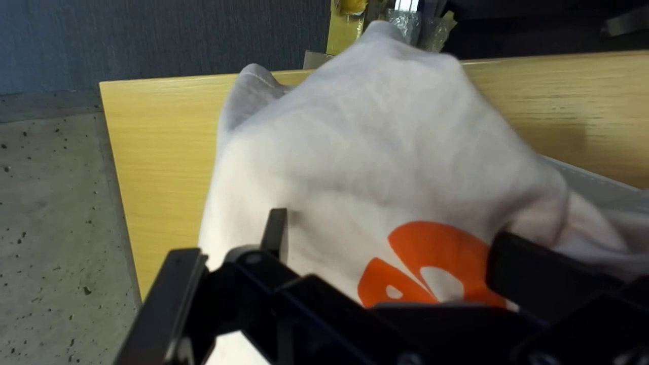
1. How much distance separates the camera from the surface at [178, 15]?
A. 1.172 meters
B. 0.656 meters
A
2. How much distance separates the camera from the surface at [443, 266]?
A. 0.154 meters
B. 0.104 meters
A
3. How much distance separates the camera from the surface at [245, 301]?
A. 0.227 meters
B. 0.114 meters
B
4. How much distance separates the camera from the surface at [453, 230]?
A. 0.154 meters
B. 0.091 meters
A
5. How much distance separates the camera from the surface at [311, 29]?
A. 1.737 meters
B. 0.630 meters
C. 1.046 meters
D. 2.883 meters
C
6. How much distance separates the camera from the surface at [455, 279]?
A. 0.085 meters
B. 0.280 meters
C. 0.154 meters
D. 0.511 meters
C
